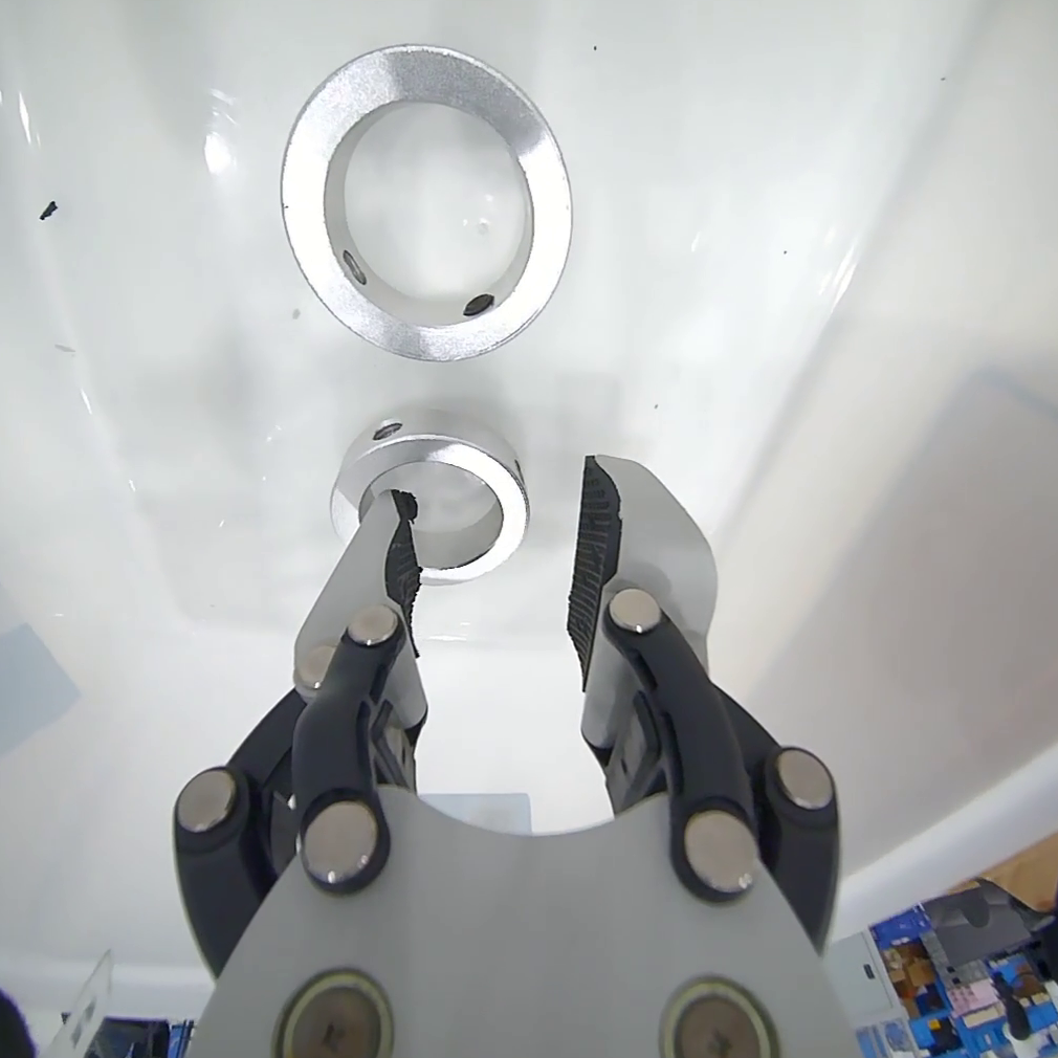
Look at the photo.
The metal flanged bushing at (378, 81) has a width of 4.9 cm.
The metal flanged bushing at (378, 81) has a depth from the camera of 7.5 cm.
